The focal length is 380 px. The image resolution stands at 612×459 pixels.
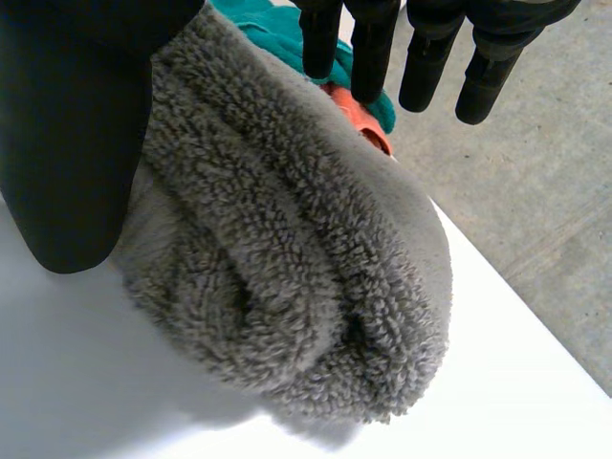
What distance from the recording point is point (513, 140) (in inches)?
25.75

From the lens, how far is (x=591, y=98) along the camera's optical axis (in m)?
0.591

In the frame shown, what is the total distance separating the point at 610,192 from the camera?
1.837ft

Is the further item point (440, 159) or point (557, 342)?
point (440, 159)

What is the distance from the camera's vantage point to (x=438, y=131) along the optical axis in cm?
74.1

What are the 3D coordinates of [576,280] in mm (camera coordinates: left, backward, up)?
(-419, -571, -83)

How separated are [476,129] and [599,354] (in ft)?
1.348

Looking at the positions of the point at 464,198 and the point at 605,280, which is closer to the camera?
the point at 605,280

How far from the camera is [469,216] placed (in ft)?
2.238

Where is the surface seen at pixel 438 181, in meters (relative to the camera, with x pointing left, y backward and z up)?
(-0.262, -0.727, 0.087)

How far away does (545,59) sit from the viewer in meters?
0.639

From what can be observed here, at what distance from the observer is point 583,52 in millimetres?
607

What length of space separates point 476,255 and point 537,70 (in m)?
0.340

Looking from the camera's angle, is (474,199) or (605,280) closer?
(605,280)

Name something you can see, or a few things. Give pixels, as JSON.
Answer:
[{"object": "towel", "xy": [359, 119]}]

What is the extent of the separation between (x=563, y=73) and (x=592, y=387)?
1.599 ft

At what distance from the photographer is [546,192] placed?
0.612m

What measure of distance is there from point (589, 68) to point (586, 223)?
0.825 feet
